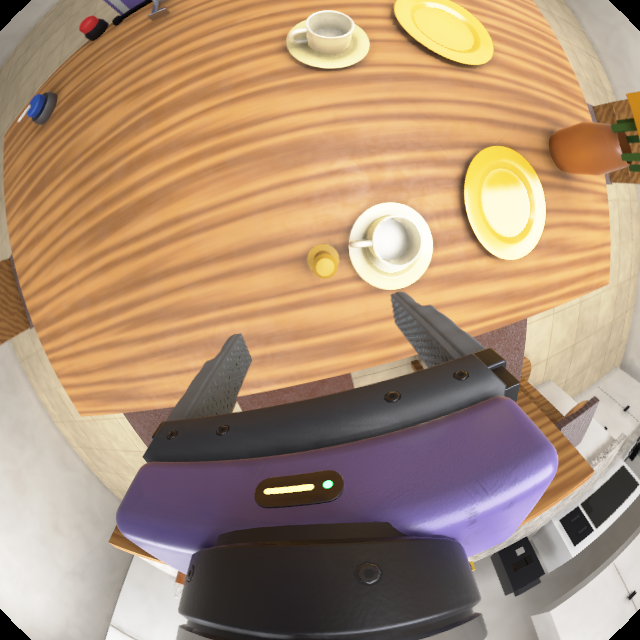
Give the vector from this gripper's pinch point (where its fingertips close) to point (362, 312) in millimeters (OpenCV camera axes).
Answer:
(87, -21, 334)

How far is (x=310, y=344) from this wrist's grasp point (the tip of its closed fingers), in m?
0.36

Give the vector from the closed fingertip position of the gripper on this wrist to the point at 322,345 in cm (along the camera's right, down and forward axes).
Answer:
(0.7, 4.7, 35.8)

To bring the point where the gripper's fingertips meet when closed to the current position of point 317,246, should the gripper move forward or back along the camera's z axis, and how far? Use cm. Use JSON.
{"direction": "forward", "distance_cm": 27.8}

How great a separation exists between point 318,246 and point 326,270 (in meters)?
0.10

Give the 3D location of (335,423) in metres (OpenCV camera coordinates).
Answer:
(0.004, 0.026, 0.063)

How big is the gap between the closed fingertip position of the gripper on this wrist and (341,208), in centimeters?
33.9

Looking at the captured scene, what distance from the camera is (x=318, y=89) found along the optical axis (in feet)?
1.18

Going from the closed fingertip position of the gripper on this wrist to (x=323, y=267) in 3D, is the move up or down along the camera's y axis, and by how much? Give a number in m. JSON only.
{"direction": "up", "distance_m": 0.085}

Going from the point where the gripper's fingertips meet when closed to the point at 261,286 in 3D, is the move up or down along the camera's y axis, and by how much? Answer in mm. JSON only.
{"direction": "up", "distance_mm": 72}

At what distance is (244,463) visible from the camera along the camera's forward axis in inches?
2.17

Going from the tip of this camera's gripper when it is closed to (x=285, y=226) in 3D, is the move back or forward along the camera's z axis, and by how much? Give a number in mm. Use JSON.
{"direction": "forward", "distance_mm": 272}

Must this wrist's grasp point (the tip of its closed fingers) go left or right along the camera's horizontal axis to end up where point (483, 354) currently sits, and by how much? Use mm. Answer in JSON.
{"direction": "right", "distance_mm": 62}

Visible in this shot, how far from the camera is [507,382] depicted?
0.07 m

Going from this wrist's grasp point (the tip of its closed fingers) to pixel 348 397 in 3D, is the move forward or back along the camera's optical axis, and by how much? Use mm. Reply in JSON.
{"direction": "back", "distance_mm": 115}

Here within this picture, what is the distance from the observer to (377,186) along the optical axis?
433 mm

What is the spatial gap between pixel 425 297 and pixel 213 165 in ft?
1.65

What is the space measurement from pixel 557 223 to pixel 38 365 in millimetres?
3669

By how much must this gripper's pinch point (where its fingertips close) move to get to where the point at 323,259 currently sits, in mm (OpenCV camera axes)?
(7, -97, 197)

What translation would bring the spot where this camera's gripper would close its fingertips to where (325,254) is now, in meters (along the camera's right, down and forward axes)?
(0.010, -0.106, 0.203)
